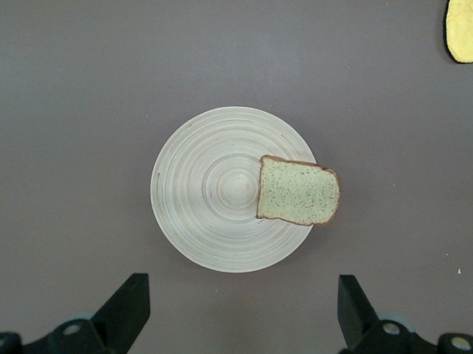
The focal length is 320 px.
If I'm looking through this camera, how far away is the bread in metres? Just the number.
Answer:
0.550
Would the bread go between two walls 0.06 meters apart?
Answer:
no
How far back from the lens is the plate in metres? Just the number.
Answer:
0.580
